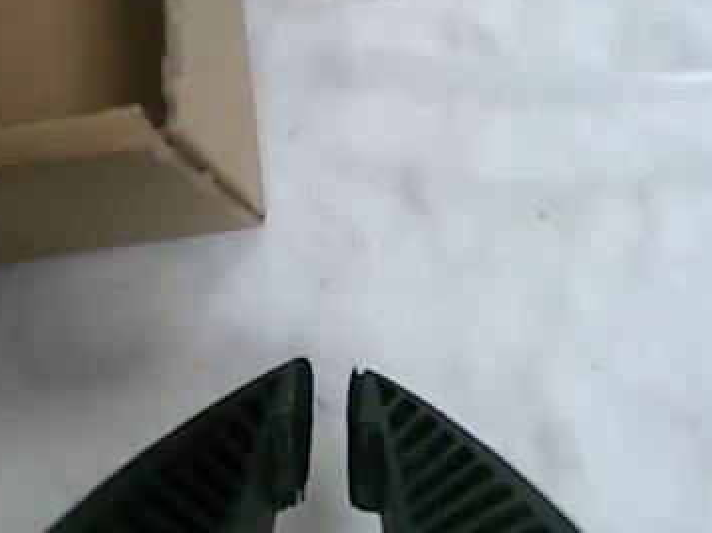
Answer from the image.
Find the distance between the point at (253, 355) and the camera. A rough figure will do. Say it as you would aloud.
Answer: seventeen centimetres
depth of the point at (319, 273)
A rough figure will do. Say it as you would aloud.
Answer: seventeen centimetres
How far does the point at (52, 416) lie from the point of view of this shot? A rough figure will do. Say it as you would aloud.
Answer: seventeen centimetres
